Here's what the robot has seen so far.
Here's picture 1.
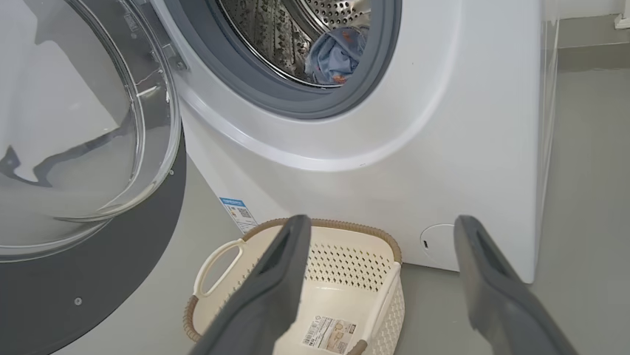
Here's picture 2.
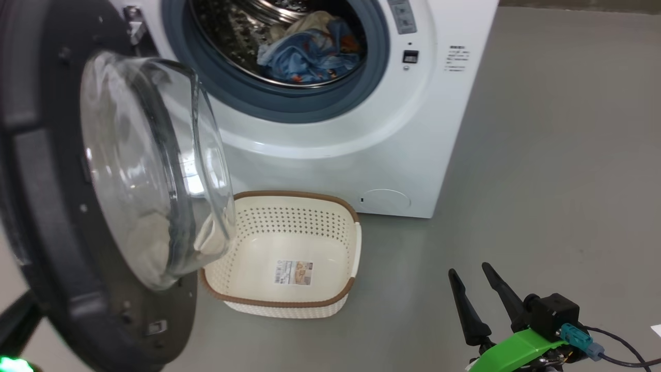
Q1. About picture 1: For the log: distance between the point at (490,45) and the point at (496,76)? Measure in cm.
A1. About 3.0 cm

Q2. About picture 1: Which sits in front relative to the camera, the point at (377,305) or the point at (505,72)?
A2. The point at (505,72)

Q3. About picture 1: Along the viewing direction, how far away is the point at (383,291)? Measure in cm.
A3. About 39.3 cm

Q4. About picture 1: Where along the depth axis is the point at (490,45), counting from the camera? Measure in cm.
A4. About 29.5 cm

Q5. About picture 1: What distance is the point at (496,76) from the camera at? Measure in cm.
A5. About 30.8 cm

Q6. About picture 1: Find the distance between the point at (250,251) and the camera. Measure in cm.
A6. About 59.0 cm

